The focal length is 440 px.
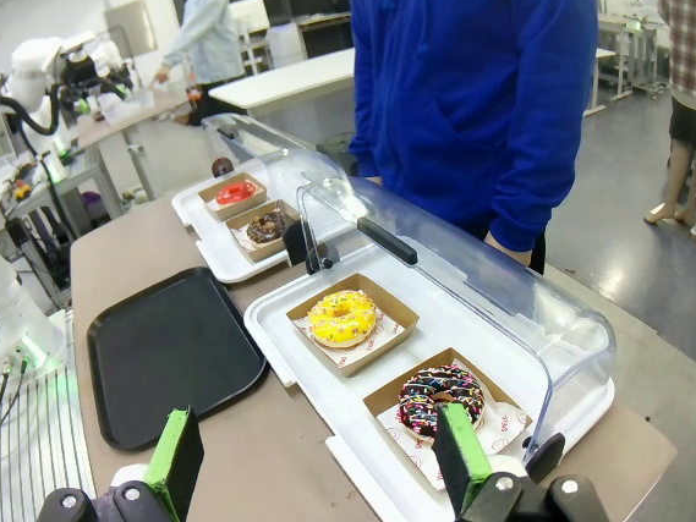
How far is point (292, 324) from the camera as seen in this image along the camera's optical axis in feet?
2.069

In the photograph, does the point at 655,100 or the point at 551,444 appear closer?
the point at 551,444

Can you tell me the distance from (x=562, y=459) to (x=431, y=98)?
49.4 centimetres

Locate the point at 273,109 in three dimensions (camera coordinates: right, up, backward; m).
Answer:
(-0.259, 0.530, -1.468)

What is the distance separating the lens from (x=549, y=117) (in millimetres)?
496

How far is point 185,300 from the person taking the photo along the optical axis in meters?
0.736

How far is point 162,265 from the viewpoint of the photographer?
841 millimetres

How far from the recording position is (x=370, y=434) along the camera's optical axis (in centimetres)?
46.8

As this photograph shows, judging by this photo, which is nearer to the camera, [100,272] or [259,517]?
[259,517]

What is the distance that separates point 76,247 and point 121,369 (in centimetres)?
55.1

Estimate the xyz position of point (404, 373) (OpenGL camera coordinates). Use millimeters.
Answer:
(65, -129, -493)

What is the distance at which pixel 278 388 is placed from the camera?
55.4cm

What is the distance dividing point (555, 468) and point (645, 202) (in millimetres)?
2535

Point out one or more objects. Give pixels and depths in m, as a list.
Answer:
- black tray (173, 351): 0.638 m
- yellow donut (343, 316): 0.598 m

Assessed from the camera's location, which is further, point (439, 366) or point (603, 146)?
point (603, 146)

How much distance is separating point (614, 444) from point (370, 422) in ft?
0.934

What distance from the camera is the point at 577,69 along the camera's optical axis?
457mm

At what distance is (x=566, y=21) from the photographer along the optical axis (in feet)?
1.387
